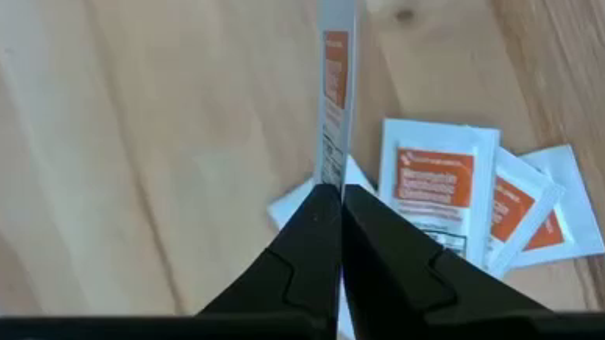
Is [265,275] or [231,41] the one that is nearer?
[265,275]

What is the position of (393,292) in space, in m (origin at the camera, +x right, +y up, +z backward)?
(0.013, -0.017, -0.074)

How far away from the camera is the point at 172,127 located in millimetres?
171

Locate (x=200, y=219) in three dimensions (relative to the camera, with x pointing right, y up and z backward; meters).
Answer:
(-0.035, -0.016, -0.176)

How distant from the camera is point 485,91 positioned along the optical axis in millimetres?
142

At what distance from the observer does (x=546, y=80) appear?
13.7 cm

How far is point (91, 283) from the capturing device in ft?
0.64

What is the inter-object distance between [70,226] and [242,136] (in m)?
0.08

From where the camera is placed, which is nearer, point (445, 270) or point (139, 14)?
point (445, 270)

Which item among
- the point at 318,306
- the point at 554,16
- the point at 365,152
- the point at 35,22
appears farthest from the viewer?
the point at 35,22

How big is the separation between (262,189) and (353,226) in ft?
0.26

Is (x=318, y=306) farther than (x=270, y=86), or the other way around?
(x=270, y=86)

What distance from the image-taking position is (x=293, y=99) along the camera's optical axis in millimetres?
157

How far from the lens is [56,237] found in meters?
0.19

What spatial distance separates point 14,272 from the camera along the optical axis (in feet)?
0.67

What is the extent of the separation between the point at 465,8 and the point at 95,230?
14.7 cm

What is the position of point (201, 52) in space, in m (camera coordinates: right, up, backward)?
(-0.033, 0.038, -0.162)

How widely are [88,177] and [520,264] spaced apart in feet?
0.48

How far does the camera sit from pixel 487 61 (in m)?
0.14

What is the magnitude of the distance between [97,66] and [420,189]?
0.12 m

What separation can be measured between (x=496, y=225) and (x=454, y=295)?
0.09 m

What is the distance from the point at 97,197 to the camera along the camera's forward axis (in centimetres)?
18.5

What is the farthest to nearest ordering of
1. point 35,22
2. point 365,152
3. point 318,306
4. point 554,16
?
point 35,22, point 365,152, point 554,16, point 318,306
